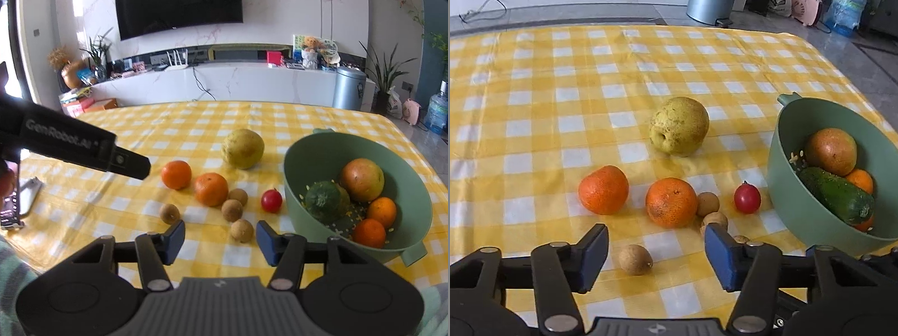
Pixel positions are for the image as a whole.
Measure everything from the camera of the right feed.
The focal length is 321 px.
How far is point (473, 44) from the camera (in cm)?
45.4
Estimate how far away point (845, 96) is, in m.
0.532
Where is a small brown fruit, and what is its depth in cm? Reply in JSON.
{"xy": [635, 259], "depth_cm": 24.0}
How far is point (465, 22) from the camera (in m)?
1.295
